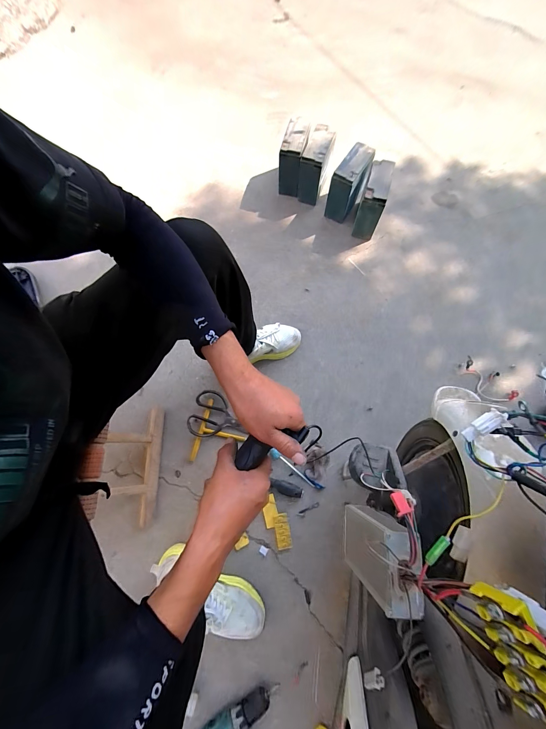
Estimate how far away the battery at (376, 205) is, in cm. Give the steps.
Edge pixels: (387, 160), (360, 240)
Real size ≈ 29.4 cm
Apparent size = √((387 − 360)² + (240 − 160)²) = 84 px
Focal length ≈ 270 px
Depth = focal length × real size / apparent size = 270 × 29.4 / 84 = 94.5 cm
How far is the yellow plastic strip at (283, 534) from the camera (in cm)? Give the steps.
Edge pixels: (279, 513), (284, 550)
Real size ≈ 9.7 cm
Apparent size = √((284 − 279)² + (550 − 513)²) = 37 px
Depth = focal length × real size / apparent size = 270 × 9.7 / 37 = 70.8 cm
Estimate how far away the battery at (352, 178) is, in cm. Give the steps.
Edge pixels: (365, 144), (330, 219)
Real size ≈ 30.7 cm
Apparent size = √((365 − 330)² + (219 − 144)²) = 83 px
Depth = focal length × real size / apparent size = 270 × 30.7 / 83 = 99.9 cm
